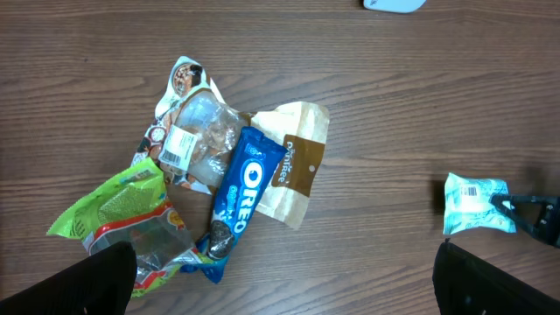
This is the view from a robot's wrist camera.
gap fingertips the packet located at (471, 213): 404 millimeters
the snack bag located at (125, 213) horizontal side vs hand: Left
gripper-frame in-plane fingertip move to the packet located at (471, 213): Right by 267 millimeters and down by 171 millimeters
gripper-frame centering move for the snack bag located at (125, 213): Left by 170 millimeters and down by 118 millimeters
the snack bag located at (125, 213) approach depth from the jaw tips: 180 millimeters
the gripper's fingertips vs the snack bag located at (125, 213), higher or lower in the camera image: Lower
